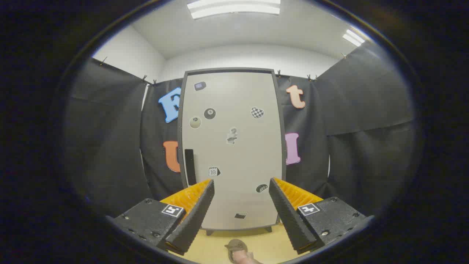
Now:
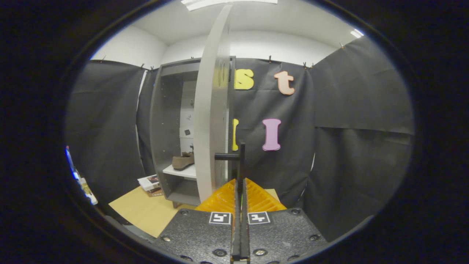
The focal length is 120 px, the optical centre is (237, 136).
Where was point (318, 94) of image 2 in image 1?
[326, 105]
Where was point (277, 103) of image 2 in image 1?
[292, 117]
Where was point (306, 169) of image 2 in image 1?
[323, 176]
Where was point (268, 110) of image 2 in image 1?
[285, 125]
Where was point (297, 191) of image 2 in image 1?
hidden
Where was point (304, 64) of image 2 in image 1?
[308, 77]
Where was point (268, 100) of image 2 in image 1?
[284, 115]
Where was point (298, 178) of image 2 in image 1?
[317, 187]
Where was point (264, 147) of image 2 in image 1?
[287, 161]
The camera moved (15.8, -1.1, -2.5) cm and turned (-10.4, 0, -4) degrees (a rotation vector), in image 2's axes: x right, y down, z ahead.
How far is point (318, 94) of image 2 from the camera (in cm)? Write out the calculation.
Match in image 1: (326, 105)
Lens distortion: too large to triangulate
Depth ≈ 82.9 cm
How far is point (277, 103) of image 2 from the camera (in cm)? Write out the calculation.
Match in image 1: (292, 117)
Lens distortion: too large to triangulate
Depth ≈ 95.9 cm
